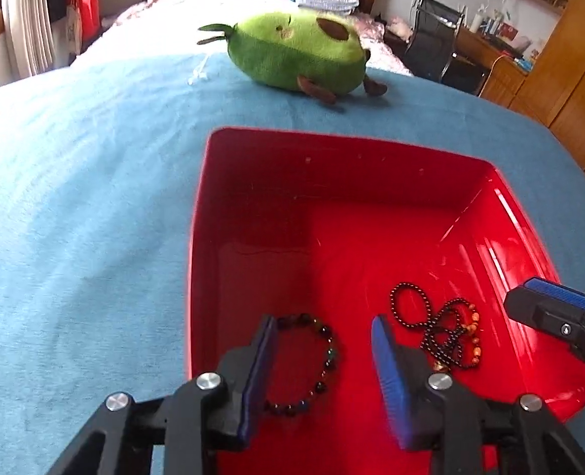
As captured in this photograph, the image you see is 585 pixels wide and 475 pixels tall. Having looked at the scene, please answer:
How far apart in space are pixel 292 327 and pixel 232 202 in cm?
10.9

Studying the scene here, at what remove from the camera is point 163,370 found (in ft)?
0.545

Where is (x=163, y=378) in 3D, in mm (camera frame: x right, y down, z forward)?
(-80, 83, 163)

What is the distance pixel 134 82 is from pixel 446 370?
1.576 feet

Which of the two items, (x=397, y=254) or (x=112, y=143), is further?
(x=112, y=143)

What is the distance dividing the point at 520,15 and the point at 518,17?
0.111ft

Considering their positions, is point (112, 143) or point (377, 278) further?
point (112, 143)

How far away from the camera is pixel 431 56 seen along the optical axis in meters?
1.742

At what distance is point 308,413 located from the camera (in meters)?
0.165

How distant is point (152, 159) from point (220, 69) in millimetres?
204

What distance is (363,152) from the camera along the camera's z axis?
229mm

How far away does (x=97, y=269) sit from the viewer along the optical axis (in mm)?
195

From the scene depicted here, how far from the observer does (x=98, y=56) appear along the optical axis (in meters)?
1.063

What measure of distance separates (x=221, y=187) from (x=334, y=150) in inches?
3.49

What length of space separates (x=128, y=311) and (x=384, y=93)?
0.429 m

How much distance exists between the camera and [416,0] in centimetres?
194.9

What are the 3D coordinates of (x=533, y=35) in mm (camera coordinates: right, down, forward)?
(2010, -1815, 1657)

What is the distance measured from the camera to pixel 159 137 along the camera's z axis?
0.939 ft

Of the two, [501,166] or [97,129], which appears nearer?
[97,129]

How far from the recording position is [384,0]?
1968 mm

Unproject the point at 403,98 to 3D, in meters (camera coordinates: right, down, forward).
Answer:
(0.165, -0.216, 0.424)

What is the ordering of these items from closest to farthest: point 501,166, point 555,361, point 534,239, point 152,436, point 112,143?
point 152,436
point 555,361
point 534,239
point 112,143
point 501,166

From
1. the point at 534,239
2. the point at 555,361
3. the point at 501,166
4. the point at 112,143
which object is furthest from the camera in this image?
the point at 501,166
